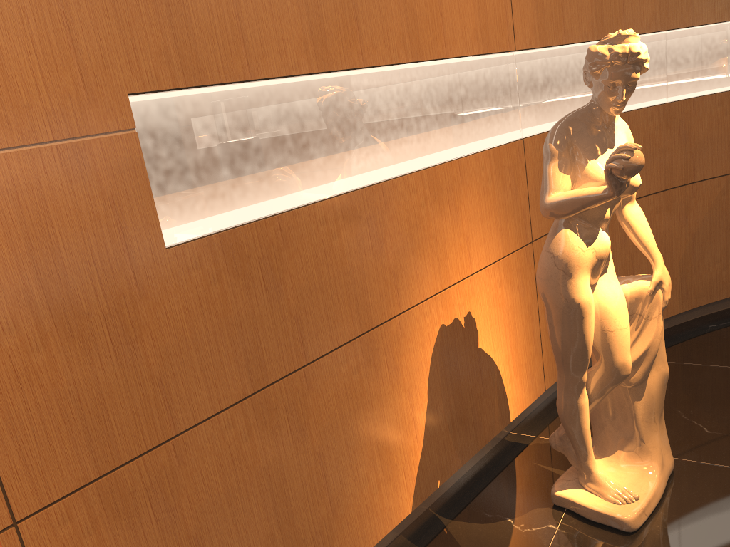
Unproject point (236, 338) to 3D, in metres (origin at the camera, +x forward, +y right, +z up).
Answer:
(1.89, -0.38, -0.20)

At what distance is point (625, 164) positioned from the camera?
188 cm

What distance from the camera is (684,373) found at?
11.6 ft

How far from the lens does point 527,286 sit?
10.4ft

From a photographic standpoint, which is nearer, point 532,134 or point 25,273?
point 25,273

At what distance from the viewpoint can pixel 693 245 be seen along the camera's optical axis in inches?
159

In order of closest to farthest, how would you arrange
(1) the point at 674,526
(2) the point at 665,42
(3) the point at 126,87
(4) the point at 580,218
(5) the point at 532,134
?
(3) the point at 126,87 < (4) the point at 580,218 < (1) the point at 674,526 < (5) the point at 532,134 < (2) the point at 665,42

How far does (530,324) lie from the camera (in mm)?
3219

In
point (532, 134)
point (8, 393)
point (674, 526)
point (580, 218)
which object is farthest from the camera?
point (532, 134)

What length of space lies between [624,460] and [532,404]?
77cm

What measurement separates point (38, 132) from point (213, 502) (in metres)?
1.13

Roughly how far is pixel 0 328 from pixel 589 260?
183 cm

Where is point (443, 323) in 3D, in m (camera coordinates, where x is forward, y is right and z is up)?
(2.66, 0.33, -0.21)

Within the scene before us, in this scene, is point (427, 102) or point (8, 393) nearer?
point (8, 393)

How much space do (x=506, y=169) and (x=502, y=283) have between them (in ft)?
1.76

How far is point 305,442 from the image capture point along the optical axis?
2127 mm

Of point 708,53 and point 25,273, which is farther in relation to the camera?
point 708,53

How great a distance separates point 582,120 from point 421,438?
138cm

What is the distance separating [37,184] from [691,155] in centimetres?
371

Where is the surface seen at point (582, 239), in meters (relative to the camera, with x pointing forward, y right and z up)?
(2.24, 0.77, 0.12)

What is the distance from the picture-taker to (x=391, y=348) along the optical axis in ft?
7.95

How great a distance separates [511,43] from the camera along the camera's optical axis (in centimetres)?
290

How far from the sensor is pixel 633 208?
7.95 ft
